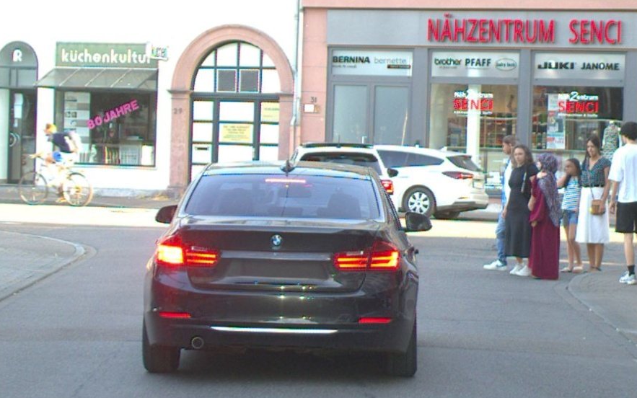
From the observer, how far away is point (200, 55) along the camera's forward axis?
56858 millimetres

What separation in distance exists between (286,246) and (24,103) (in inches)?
1747

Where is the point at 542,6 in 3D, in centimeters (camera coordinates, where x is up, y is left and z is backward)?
(413, -485, -5338)

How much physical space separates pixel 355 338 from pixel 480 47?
128 feet

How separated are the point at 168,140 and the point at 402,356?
145 feet

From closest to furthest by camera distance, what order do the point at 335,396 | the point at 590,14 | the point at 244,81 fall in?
the point at 335,396, the point at 590,14, the point at 244,81

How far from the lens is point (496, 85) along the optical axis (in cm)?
5412

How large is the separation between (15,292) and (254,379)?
960 centimetres

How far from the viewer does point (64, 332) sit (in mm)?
19992

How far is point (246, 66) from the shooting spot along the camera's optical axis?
185ft

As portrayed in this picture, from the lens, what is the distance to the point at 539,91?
5337 centimetres

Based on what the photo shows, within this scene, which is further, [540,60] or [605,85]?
[605,85]

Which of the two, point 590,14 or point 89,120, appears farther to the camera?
point 89,120

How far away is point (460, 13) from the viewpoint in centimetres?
5414

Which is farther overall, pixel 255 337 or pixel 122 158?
pixel 122 158

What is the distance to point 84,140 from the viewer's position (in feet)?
164

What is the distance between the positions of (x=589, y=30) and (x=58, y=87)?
13.1 metres

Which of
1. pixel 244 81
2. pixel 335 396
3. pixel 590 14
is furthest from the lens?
pixel 244 81

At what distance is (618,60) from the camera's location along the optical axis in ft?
174

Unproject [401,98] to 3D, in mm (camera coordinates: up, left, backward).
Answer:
(2218, -1843, -54902)

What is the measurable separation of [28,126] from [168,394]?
4454 centimetres

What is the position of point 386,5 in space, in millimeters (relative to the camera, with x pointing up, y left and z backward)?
(4258, -1498, -54739)

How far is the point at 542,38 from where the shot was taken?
53351 millimetres
